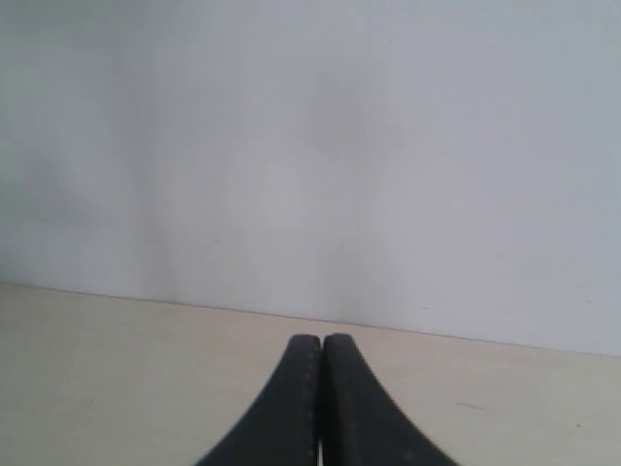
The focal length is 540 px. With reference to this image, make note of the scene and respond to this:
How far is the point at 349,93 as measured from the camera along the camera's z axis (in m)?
0.688

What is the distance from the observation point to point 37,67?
0.847m

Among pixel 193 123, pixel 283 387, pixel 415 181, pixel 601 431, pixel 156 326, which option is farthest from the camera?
pixel 156 326

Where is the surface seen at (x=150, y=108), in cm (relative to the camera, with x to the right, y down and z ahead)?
(-23.7, -18.6, 80.7)

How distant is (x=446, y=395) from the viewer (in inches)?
26.97

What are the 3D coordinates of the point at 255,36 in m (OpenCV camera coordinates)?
(-0.072, -0.255, 0.701)

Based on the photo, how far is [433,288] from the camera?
0.773 metres

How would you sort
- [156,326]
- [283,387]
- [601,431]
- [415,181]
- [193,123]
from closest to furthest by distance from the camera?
[283,387]
[601,431]
[415,181]
[193,123]
[156,326]

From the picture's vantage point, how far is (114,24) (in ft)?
2.518

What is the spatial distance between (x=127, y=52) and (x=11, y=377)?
19.29 inches

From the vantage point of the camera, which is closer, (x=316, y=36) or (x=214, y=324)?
(x=316, y=36)

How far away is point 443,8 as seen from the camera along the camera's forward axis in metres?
0.607

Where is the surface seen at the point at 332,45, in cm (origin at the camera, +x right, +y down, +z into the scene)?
(2.8, -23.3, 66.9)

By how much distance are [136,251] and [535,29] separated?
2.306ft

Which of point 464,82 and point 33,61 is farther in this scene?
point 33,61

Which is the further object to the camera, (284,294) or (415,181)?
(284,294)

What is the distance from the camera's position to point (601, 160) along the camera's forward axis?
0.620m

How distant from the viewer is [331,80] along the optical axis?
0.689 meters

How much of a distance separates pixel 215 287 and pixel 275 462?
864 millimetres

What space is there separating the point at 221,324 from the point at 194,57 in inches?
15.99

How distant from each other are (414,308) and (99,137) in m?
0.559

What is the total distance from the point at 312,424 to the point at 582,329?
73.8 centimetres

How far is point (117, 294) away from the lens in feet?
3.315
